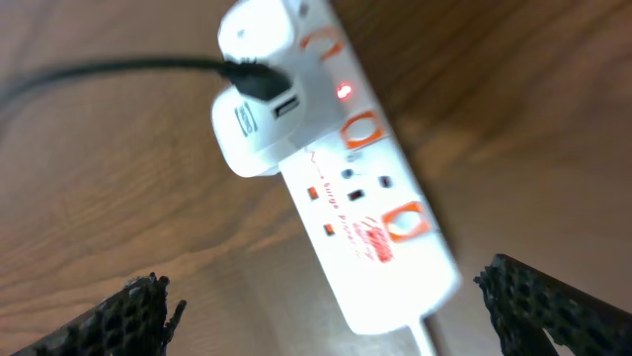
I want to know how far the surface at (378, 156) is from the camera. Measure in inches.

6.8

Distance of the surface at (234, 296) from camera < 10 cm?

No

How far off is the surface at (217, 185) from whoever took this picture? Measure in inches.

9.2

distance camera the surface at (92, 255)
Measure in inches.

11.0

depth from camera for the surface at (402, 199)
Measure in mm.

169

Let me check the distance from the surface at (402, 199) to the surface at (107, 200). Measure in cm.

24.7

